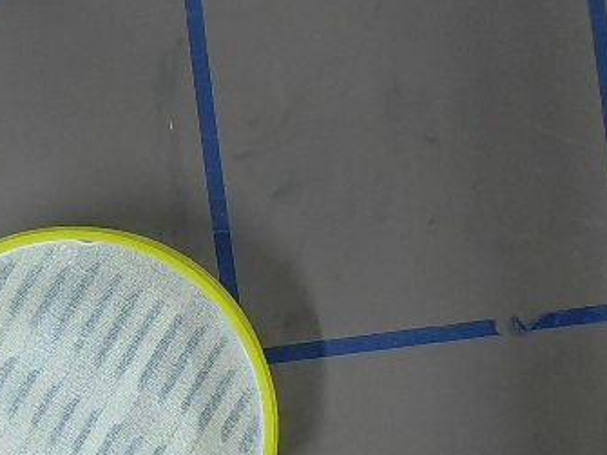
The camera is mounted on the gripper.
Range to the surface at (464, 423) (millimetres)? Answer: About 500 mm
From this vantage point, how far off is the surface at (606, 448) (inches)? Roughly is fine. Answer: About 20 in
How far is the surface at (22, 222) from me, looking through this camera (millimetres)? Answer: About 491 mm
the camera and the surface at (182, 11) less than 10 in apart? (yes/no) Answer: No
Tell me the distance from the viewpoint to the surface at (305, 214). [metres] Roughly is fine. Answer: About 0.50 m
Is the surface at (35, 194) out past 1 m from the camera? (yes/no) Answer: No
